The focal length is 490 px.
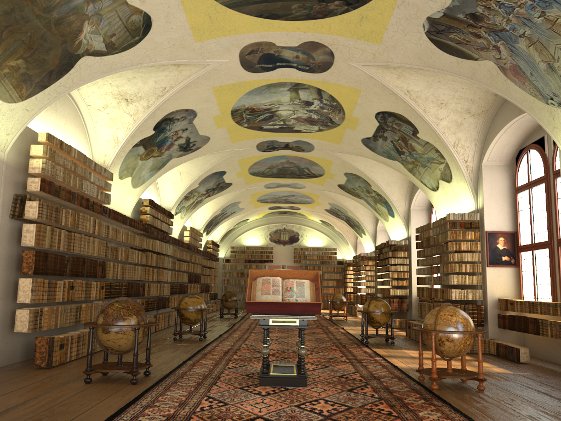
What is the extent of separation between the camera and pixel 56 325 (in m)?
10.6

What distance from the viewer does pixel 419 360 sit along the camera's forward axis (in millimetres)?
8956

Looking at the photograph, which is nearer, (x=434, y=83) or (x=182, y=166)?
(x=434, y=83)

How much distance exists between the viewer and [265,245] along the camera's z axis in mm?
39366

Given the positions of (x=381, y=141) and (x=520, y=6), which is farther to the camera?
(x=381, y=141)

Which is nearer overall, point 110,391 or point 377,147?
point 110,391

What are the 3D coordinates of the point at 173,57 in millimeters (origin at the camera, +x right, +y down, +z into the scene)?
(-2529, -3831, 11467)

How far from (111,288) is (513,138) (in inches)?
469

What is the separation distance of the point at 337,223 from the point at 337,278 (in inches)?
182

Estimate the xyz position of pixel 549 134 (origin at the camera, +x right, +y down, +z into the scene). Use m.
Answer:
(5.40, -1.73, 9.74)

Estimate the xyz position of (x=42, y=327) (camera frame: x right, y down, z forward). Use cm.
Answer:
(-493, 222, 1005)

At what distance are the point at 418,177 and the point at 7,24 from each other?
1332 cm

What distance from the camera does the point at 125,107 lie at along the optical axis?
1331 cm

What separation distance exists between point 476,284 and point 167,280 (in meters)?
12.6

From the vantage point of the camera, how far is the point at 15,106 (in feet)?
30.4

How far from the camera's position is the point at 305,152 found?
68.9 feet

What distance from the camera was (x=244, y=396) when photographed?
737cm

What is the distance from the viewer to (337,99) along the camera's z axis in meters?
14.7

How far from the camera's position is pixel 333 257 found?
1511 inches

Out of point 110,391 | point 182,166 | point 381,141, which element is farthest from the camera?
point 182,166

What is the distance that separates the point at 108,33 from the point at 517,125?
32.7ft

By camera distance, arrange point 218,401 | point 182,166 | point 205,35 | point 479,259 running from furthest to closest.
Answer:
point 182,166 > point 479,259 > point 205,35 > point 218,401

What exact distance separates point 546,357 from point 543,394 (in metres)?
4.71
